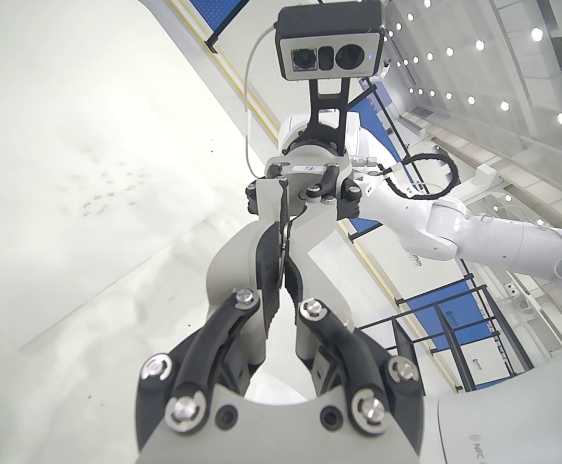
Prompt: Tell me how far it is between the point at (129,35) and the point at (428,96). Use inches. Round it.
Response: The actual distance between the point at (129,35) and the point at (428,96) is close to 360 in.

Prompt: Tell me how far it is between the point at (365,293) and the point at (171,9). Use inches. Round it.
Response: The actual distance between the point at (365,293) and the point at (171,9) is close to 165 in.

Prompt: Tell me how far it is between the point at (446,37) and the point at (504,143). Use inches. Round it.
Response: The actual distance between the point at (446,37) and the point at (504,143) is close to 115 in.

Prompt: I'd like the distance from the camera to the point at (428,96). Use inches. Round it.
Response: The point at (428,96) is at a depth of 290 in.

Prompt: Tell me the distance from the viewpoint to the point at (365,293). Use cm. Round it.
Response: The depth of the point at (365,293) is 379 cm.

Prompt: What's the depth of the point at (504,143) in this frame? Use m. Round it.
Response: The point at (504,143) is at a depth of 5.66 m.

